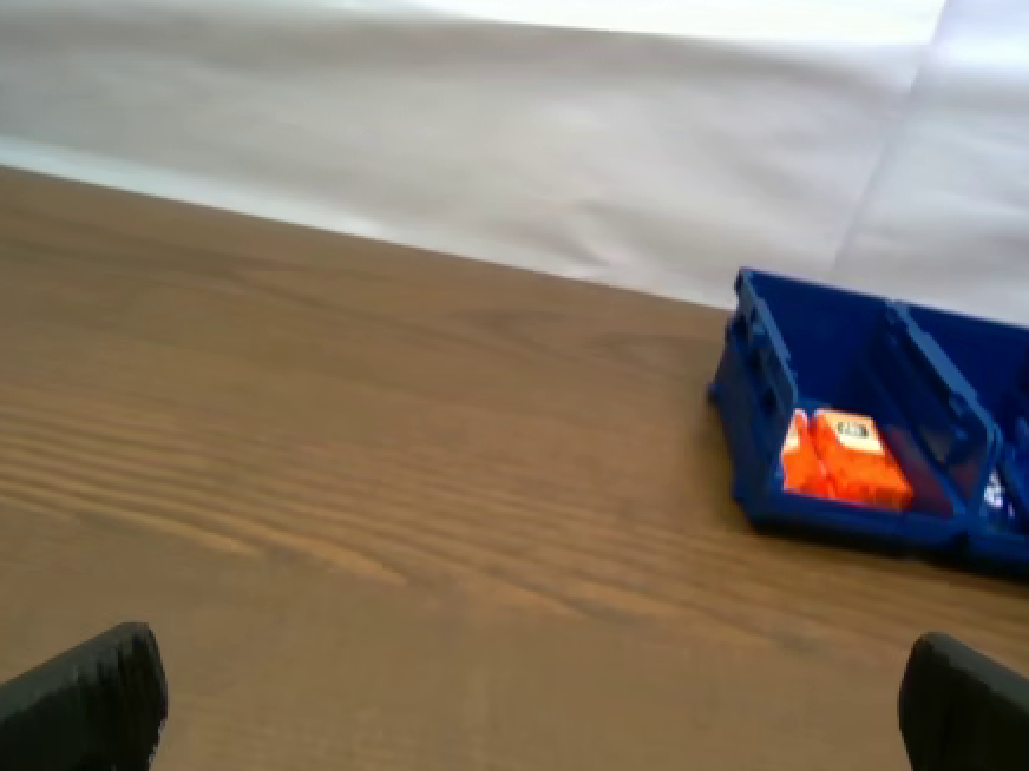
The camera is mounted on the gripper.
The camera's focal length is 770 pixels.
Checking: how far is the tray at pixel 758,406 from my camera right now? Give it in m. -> Approx. 0.399 m
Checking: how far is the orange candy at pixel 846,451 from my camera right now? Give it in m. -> Approx. 0.396 m
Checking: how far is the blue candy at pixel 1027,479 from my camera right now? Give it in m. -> Approx. 0.399 m
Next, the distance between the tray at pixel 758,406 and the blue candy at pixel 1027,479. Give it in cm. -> Approx. 14.8 cm
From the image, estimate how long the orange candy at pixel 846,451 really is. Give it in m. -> Approx. 0.061 m
